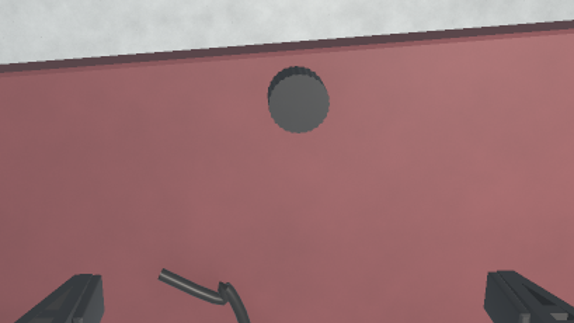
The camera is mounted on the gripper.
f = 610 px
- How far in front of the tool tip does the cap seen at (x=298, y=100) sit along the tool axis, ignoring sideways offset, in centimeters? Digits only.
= 16.2
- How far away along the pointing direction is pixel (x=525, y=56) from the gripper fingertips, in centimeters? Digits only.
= 18.1
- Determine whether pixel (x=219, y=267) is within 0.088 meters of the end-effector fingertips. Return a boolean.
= False
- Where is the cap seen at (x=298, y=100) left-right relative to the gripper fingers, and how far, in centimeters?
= right 1.4
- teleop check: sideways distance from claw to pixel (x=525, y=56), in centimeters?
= right 12.7
